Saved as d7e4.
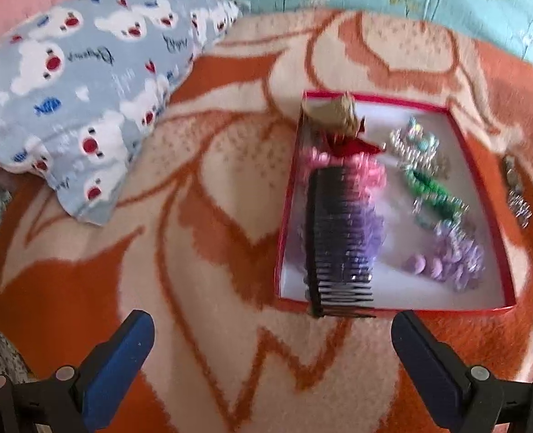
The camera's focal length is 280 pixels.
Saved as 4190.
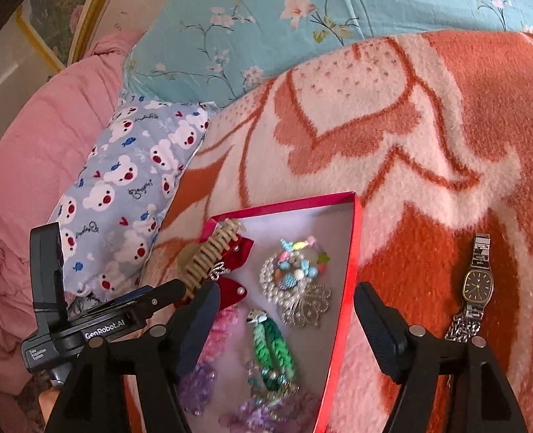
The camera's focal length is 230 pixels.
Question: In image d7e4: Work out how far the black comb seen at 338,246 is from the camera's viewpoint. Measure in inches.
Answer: 8.3 inches

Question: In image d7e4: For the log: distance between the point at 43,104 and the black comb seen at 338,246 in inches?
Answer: 13.5 inches

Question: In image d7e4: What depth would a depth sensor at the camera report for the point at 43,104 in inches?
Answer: 8.9 inches

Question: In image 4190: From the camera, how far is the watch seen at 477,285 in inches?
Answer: 4.8 inches

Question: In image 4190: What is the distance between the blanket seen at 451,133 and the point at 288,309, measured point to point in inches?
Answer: 10.5 inches

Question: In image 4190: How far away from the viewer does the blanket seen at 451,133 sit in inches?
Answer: 7.7 inches

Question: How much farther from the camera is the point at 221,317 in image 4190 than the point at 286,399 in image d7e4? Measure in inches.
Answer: 2.5 inches

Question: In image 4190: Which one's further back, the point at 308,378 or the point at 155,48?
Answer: the point at 155,48

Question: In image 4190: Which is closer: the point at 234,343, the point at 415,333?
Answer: the point at 415,333

